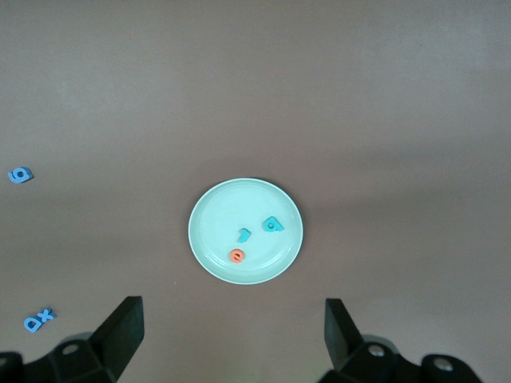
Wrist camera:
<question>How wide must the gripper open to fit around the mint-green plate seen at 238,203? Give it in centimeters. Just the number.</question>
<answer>19.8</answer>
